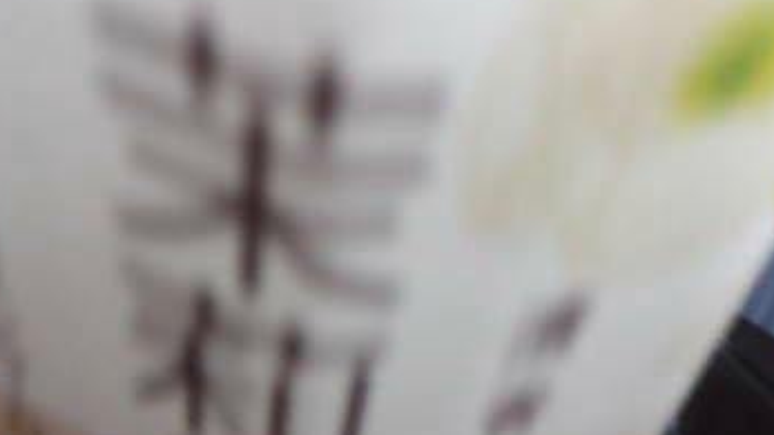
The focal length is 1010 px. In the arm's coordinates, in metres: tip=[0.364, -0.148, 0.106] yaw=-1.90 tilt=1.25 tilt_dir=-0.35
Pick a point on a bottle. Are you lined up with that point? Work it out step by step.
Bottle: at (355, 99)
Spot straight below the gripper: (357, 318)
Gap right in the picture ≈ -0.002 m
Gap up in the picture ≈ 0.002 m
Picture right, in the arm's axes = (cos(yaw), sin(yaw)) = (cos(-1.90), sin(-1.90)) = (-0.323, -0.946)
Picture up, in the arm's axes = (-sin(yaw), cos(yaw)) = (0.946, -0.323)
Move = gap right × picture right + gap up × picture up = -0.002 × (-0.323, -0.946) + 0.002 × (0.946, -0.323) = (0.003, 0.001) m
Target = tip + move = (0.364, -0.148) + (0.003, 0.001) = (0.367, -0.147) m
Length of the move = √(0.003² + 0.001²) = 0.003 m
Lined up (within 0.02 m)? 0.003 < 0.02, so yes
